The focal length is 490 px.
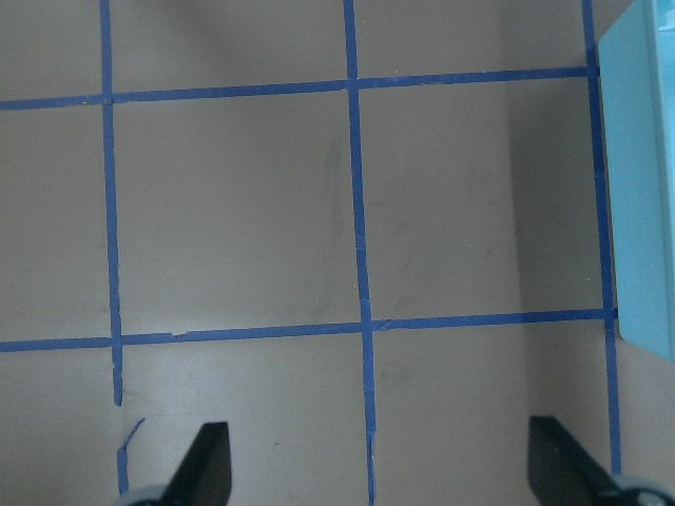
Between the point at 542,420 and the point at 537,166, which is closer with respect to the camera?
the point at 542,420

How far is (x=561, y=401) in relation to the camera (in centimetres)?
48.4

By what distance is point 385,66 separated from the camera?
488 millimetres

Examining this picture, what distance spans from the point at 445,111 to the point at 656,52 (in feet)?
0.59

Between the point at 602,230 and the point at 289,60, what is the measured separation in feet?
1.16

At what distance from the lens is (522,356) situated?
48.5cm

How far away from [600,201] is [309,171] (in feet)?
0.95

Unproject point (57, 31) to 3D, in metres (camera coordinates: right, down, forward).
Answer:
(-0.282, -0.222, 0.488)

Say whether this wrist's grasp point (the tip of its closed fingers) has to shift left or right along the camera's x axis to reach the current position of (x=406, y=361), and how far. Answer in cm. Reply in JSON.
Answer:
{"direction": "right", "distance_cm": 5.4}

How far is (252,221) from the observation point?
487mm

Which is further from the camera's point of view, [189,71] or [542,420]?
[189,71]

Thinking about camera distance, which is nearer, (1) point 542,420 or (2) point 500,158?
(1) point 542,420

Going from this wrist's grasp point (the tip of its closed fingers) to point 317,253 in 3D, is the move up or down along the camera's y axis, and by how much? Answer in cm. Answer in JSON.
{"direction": "up", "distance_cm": 5.7}

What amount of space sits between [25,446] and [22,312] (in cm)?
13.3

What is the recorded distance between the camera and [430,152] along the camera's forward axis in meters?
0.49

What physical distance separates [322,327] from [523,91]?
0.31 meters

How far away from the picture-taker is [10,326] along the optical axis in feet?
1.59

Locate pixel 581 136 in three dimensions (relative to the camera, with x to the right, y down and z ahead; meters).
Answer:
(0.241, -0.116, 0.487)

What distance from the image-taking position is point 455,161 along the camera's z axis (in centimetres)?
48.7

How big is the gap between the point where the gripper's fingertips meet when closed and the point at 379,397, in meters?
0.34

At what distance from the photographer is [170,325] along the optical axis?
48.6 centimetres

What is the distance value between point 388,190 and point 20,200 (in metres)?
0.37

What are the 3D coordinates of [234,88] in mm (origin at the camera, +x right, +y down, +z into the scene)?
(-104, -164, 488)

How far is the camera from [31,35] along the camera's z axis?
19.20 inches

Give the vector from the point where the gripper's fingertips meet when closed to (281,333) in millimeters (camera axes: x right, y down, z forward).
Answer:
(-70, 22, 326)
